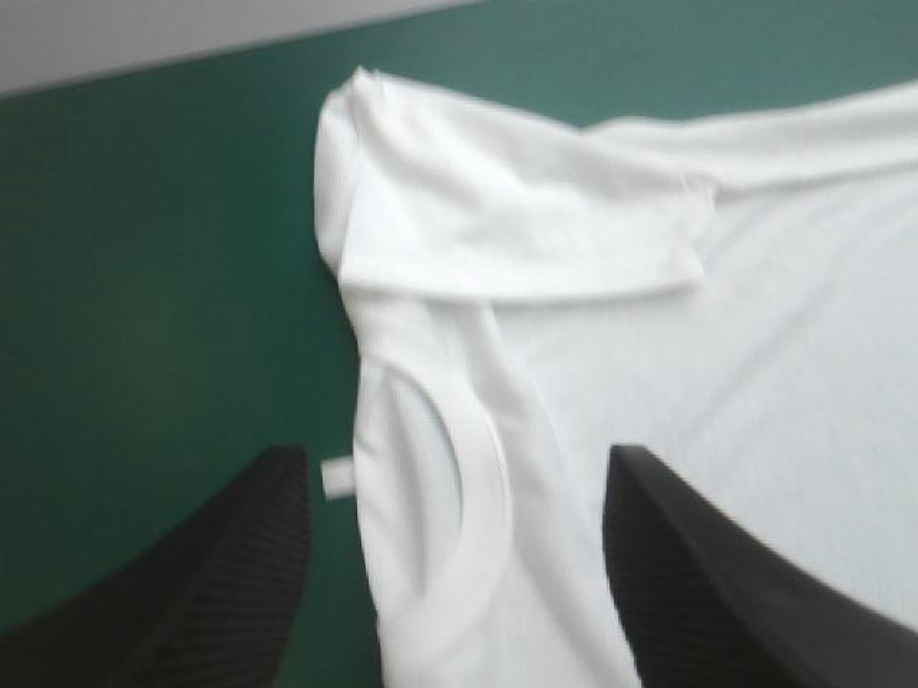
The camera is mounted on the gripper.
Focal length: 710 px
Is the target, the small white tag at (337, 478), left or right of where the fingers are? left
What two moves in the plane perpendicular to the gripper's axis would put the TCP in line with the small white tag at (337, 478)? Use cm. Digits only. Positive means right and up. -5.5, -12.4
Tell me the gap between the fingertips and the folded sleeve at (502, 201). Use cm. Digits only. 27.0
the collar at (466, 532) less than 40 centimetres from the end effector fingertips Yes.
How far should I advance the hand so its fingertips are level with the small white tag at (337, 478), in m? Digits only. 0.189
